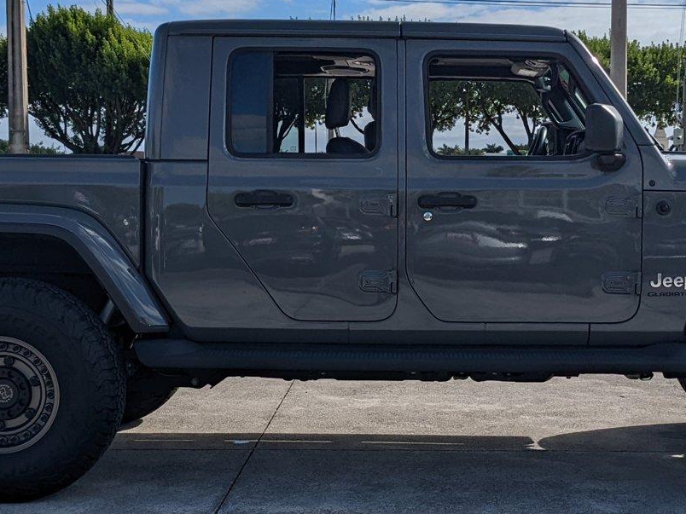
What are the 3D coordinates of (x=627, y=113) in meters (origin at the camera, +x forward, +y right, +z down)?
(5.37, 1.30, -0.65)

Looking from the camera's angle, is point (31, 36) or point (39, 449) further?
point (31, 36)

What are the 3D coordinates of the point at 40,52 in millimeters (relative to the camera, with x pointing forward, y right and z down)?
(44757, -11393, -7708)

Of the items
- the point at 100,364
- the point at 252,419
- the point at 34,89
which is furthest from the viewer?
the point at 34,89

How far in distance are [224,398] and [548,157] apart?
3.68m

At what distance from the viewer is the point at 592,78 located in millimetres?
5383

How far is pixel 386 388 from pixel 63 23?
38733mm

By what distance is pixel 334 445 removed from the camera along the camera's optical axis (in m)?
6.51

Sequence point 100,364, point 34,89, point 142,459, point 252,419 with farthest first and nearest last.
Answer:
point 34,89, point 252,419, point 142,459, point 100,364

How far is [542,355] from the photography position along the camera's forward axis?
5.25 m

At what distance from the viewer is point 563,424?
7.11 metres

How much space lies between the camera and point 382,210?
5224 millimetres

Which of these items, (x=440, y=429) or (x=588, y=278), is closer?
(x=588, y=278)

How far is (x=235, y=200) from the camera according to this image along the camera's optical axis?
5.25m

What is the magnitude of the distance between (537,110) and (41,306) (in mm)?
2463

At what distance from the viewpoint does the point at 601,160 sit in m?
5.21

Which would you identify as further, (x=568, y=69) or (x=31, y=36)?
(x=31, y=36)

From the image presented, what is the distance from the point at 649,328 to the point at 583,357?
0.33 meters

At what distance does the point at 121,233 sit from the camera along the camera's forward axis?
17.2ft

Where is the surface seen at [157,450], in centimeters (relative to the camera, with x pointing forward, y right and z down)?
(640, -101, 105)

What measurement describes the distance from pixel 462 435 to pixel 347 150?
217 cm

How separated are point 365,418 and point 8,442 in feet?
8.67

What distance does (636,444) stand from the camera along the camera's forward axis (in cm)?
650
